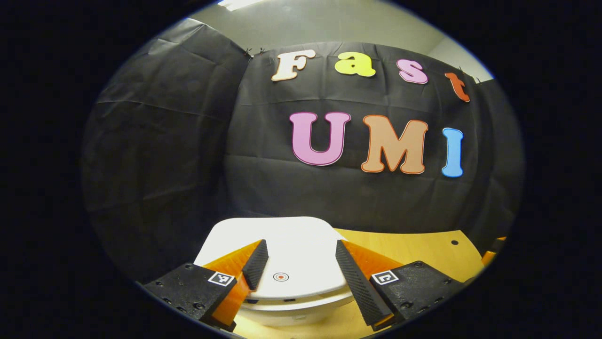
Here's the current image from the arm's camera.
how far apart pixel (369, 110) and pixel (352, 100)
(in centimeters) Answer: 10.9 cm.
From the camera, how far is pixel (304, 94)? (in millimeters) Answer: 770 mm.
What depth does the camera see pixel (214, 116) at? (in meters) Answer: 0.711 m.
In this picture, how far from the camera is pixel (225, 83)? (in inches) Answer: 28.2 in.
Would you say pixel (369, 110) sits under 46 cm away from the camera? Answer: No.
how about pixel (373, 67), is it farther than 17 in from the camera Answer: Yes.
